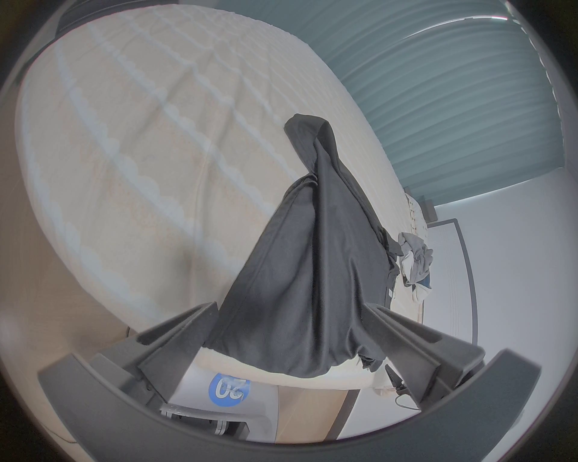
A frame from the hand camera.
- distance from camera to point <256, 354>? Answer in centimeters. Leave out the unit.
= 13.1
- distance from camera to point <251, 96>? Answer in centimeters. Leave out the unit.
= 19.7
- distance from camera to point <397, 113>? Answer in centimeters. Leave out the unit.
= 98.6
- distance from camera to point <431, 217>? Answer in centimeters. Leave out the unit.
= 129.9
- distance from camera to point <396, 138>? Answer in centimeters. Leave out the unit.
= 114.9
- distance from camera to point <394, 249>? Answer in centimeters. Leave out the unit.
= 41.7
